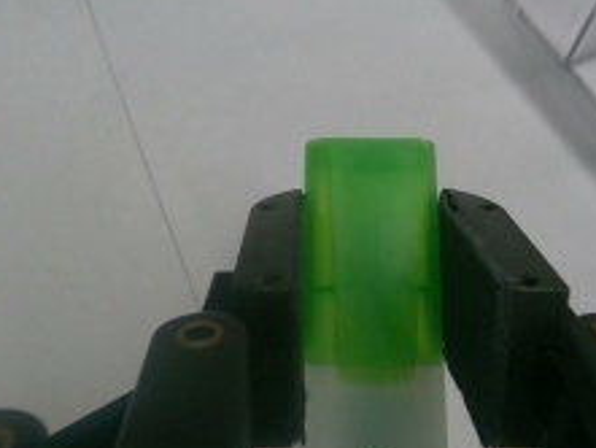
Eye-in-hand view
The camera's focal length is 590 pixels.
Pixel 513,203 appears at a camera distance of 18.9 cm.
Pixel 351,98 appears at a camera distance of 21.0 cm.
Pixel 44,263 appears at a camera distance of 18.5 cm.
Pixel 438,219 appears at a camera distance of 9.3 cm.
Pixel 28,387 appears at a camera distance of 16.9 cm.
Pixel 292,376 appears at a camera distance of 7.6 cm.
